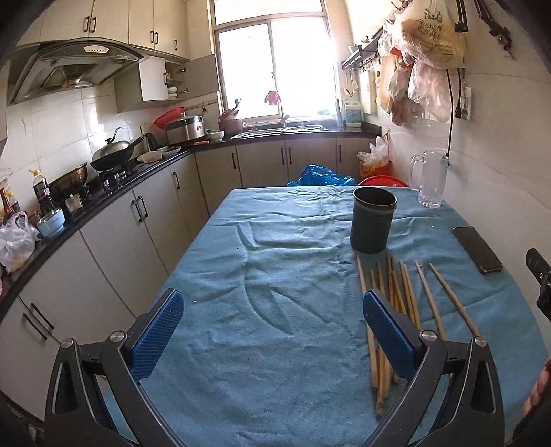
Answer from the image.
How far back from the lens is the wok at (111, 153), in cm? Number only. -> 89.5
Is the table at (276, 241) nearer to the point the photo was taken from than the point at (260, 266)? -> no
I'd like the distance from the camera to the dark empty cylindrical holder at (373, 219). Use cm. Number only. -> 32.7
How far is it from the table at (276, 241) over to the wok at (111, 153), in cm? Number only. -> 114.5
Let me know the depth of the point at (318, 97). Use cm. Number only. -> 172.7
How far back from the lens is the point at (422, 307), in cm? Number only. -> 24.2
